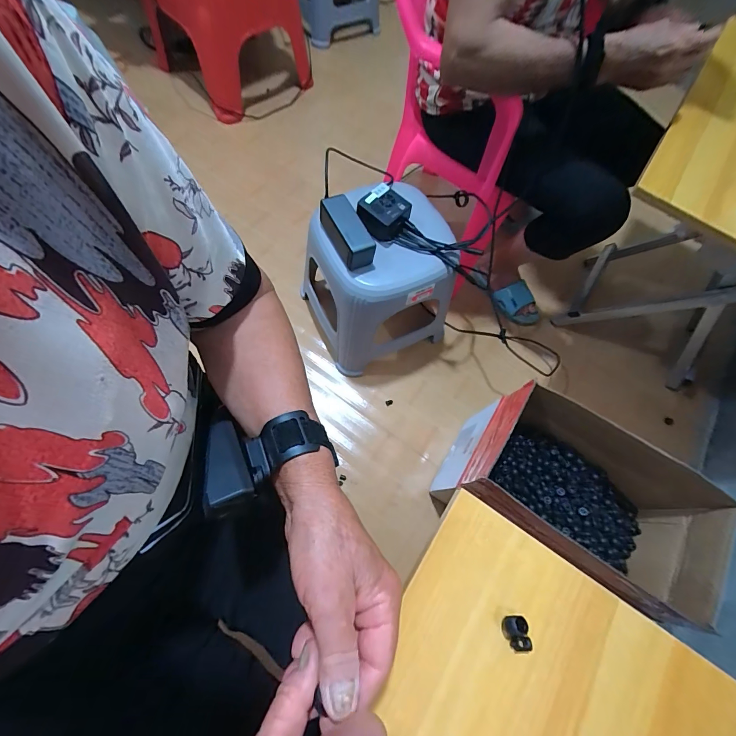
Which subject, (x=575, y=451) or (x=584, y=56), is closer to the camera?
(x=584, y=56)

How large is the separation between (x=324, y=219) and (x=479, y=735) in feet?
2.211

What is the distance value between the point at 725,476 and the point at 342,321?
2.898ft

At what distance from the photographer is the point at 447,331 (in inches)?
36.73

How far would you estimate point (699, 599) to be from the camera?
1.640 ft

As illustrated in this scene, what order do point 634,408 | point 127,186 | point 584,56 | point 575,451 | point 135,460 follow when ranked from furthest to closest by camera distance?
point 634,408, point 575,451, point 584,56, point 135,460, point 127,186

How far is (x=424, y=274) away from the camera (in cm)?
64.5

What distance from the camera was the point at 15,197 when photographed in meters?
0.134

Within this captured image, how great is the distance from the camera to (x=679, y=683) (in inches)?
11.02

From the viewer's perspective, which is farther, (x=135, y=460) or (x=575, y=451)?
(x=575, y=451)

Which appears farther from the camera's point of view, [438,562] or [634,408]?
[634,408]

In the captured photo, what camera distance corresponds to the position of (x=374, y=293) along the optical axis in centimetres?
64.1

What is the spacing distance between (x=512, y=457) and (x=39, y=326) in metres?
0.697

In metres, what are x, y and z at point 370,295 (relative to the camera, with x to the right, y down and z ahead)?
(0.004, -0.134, 0.643)

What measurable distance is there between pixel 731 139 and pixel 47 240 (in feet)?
2.667

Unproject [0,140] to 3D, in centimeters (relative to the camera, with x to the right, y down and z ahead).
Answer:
(-13.1, -8.1, 12.4)

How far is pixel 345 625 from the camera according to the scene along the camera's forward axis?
0.203 metres

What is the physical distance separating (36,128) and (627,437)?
0.715m

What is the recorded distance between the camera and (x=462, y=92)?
596mm

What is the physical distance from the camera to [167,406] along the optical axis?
226mm

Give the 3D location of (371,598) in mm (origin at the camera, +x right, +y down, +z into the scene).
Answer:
(2, 142, 216)

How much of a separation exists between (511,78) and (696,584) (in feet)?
2.624

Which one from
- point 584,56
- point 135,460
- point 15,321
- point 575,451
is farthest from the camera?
point 575,451
